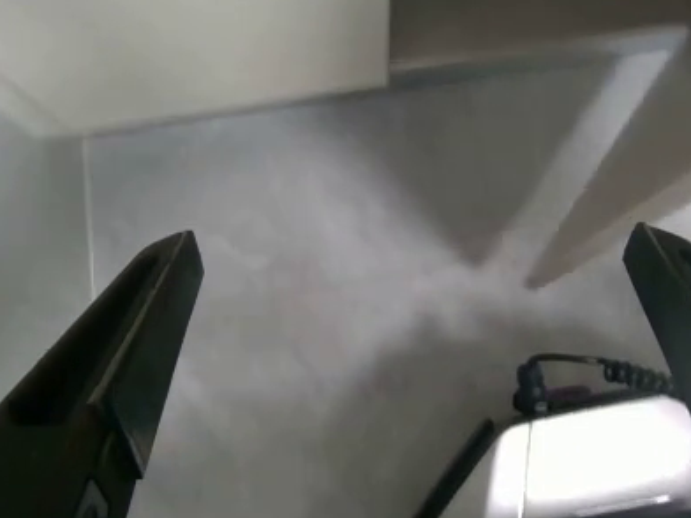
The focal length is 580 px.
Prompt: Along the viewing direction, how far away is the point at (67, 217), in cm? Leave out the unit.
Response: 75.5

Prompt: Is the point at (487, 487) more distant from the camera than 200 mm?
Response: Yes

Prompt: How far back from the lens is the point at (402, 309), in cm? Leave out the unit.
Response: 76.2

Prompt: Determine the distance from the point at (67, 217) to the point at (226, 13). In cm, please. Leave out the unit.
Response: 37.7

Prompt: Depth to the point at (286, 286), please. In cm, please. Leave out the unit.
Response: 77.5

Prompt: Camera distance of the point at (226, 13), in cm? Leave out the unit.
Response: 52.8

